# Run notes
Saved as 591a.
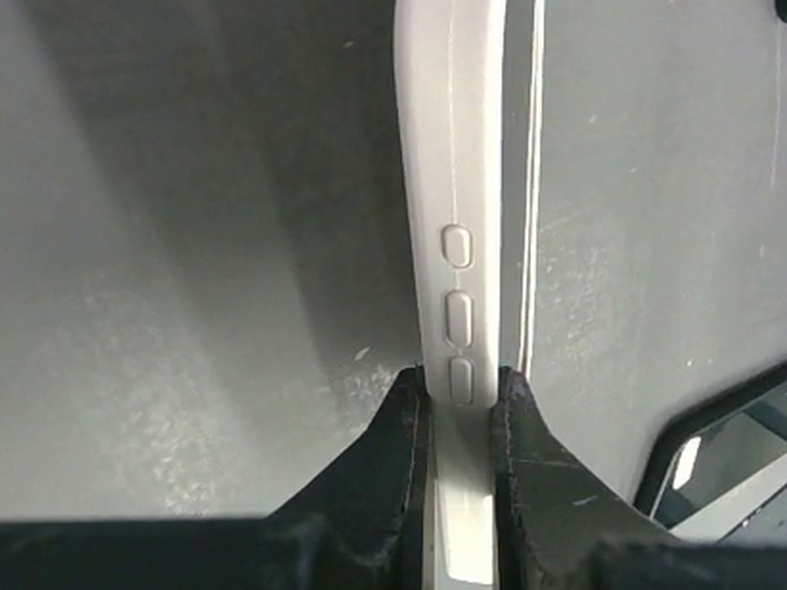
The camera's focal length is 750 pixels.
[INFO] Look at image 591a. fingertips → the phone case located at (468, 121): 7 centimeters
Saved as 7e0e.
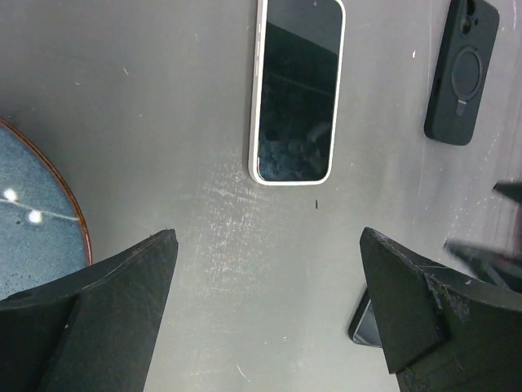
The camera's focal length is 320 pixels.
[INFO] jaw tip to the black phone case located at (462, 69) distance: 32 centimeters
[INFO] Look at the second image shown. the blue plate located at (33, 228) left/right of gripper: left
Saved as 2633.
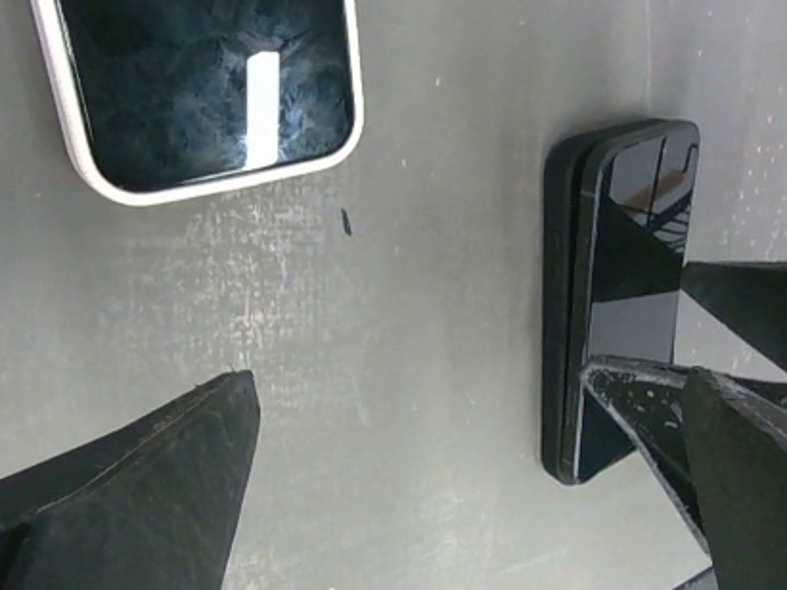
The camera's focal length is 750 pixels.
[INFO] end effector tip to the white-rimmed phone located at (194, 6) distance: 11 centimeters
